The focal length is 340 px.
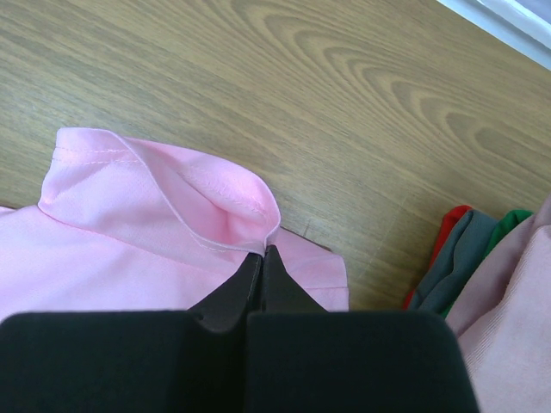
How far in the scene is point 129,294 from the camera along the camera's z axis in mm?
194

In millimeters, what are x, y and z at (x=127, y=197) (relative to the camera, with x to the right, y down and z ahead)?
(-81, -6, 181)

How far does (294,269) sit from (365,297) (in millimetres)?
54

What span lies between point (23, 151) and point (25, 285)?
0.245 feet

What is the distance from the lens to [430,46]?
211 millimetres

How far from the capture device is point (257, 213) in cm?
18.9

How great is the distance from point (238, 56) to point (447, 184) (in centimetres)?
15.4

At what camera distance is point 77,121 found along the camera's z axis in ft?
0.624

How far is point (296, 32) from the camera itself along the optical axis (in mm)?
201

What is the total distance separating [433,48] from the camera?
21.1 cm

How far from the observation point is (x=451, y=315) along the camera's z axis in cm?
16.2

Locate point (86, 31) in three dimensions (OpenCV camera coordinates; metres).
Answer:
(-0.108, -0.099, 0.188)

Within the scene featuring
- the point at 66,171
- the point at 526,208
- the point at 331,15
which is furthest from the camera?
the point at 526,208

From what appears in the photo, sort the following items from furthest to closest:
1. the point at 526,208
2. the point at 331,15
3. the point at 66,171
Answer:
the point at 526,208, the point at 331,15, the point at 66,171

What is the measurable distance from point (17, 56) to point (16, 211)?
8.5 centimetres

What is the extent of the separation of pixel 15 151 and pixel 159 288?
0.112 meters

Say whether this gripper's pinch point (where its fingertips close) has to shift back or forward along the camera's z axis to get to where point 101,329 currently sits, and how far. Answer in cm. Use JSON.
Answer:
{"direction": "back", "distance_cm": 11.6}

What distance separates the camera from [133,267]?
193 millimetres

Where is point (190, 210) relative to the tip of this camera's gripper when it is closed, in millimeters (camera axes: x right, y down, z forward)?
(-41, -19, 34)

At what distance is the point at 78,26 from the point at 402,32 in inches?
7.50

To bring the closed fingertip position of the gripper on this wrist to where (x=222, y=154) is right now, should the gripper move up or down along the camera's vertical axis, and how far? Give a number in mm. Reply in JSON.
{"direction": "up", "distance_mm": 52}

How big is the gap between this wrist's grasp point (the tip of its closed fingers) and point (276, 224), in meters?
0.041

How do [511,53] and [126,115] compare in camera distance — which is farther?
[511,53]

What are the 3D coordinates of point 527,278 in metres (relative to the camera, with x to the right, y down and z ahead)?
(0.107, 0.030, 0.143)

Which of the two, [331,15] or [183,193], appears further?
[331,15]

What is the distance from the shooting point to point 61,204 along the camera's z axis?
0.181 m
